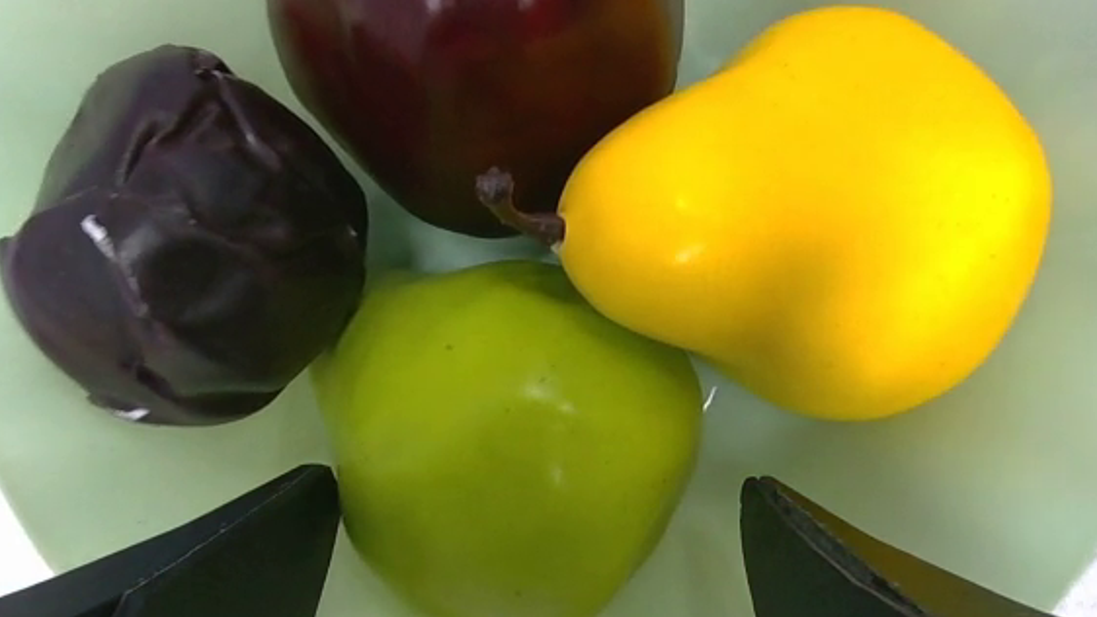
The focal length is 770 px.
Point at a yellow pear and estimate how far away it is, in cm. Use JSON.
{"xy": [820, 200], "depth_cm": 11.4}
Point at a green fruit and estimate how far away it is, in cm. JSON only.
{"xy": [510, 436], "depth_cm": 12.1}
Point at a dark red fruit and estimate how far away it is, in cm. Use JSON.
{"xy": [467, 63], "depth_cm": 10.8}
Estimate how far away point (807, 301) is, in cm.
11.8
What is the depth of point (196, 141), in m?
0.113
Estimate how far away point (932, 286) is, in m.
0.120
